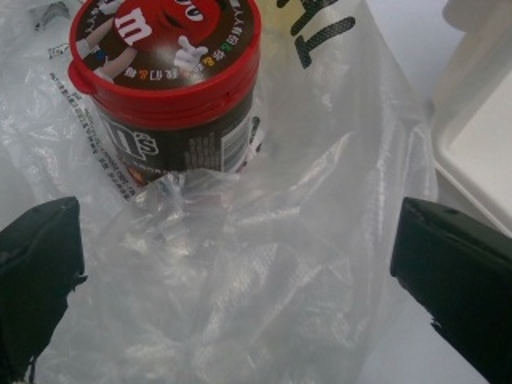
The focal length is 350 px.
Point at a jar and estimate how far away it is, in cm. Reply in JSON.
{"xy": [167, 88], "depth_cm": 10.3}
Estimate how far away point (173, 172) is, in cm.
13.7
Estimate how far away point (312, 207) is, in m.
0.123
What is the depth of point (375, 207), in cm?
11.0
